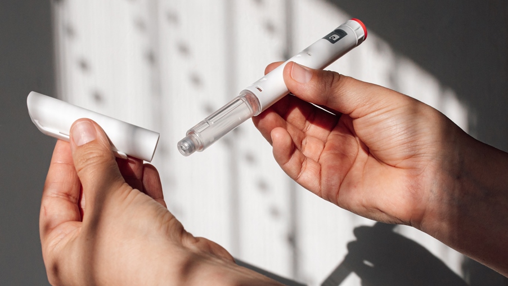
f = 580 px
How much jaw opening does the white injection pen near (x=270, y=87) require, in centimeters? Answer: 1.6 cm
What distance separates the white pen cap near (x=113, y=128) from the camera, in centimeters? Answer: 35.6 cm
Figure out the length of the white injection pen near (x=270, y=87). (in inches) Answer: 5.5 in
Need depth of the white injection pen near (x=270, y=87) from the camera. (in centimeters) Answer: 36.7 cm
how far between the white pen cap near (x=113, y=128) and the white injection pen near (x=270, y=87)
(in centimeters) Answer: 10.1 cm
